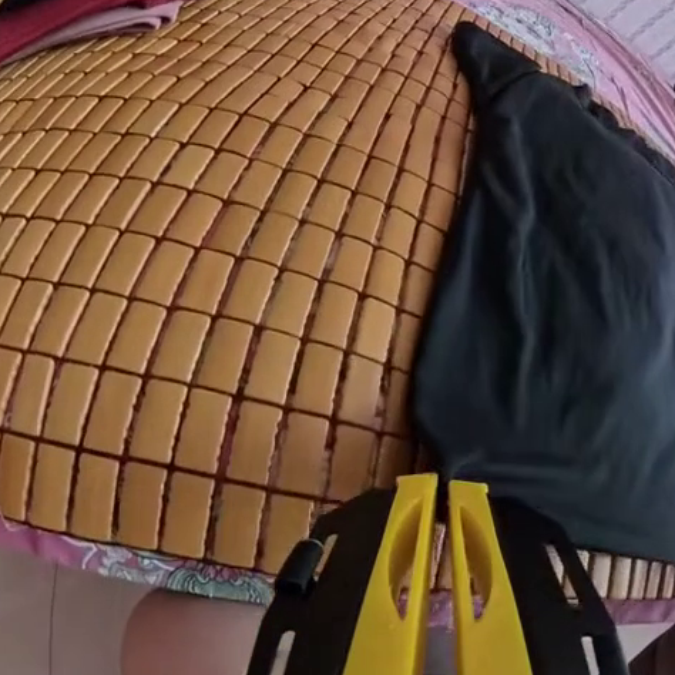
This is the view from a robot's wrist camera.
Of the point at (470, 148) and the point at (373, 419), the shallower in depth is the point at (373, 419).
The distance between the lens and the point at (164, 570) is two hundred eighteen millimetres.
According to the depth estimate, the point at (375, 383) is two hundred sixty-five millimetres from the camera.
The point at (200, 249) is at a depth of two hundred eighty-six millimetres.
